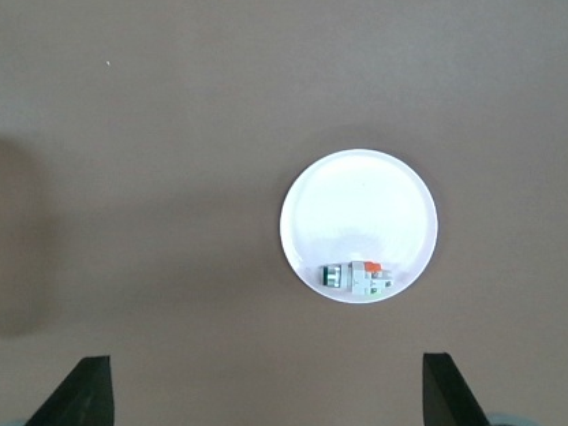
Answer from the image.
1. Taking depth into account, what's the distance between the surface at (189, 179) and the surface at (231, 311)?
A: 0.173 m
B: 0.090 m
A
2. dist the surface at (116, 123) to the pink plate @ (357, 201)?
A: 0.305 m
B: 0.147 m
A
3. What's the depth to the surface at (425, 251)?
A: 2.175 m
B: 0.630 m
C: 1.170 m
B
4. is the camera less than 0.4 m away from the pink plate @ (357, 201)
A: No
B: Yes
A
